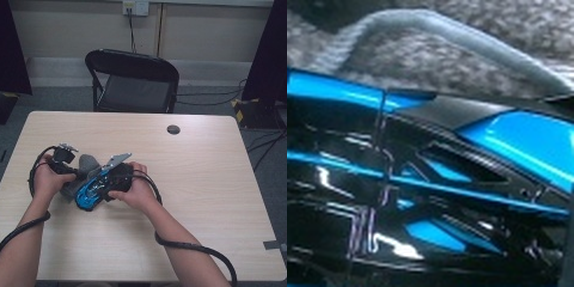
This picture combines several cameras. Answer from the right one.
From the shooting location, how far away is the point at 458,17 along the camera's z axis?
0.139 metres

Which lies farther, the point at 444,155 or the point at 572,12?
the point at 572,12

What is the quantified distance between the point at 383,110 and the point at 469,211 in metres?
0.031

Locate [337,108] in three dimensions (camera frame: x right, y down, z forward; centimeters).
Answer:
(-2.2, -0.8, 11.8)

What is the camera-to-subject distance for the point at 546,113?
0.410ft

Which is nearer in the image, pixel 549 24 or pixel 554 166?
pixel 554 166

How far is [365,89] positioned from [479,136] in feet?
0.096

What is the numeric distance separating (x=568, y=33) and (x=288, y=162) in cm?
8.4

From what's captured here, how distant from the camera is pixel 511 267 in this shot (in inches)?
3.85

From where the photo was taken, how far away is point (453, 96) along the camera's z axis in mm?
125

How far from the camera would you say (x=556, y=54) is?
146 millimetres

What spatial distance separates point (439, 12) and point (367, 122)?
0.040 metres

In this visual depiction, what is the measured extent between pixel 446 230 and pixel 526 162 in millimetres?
25

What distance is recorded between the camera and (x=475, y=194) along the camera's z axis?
110 millimetres

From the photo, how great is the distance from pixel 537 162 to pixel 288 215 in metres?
0.056

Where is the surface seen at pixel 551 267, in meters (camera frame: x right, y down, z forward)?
(0.022, 0.023, 0.095)

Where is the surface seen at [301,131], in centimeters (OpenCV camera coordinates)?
(-2.9, -0.3, 11.2)

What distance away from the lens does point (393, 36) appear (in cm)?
13.6

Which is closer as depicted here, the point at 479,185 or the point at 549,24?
the point at 479,185

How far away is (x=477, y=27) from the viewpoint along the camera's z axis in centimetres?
14.0

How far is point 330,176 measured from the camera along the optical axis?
10.6cm
